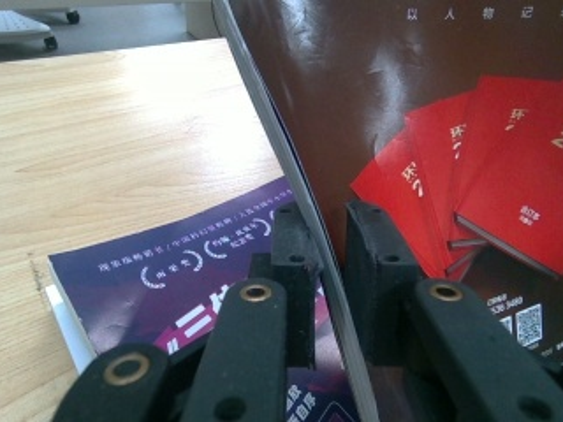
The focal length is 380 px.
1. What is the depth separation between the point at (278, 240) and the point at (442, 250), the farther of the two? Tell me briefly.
Roughly 0.068 m.
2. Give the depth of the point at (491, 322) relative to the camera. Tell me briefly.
It's 0.062 m away.
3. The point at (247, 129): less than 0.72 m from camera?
Yes.
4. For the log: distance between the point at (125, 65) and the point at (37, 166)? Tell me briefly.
Just about 0.180 m.
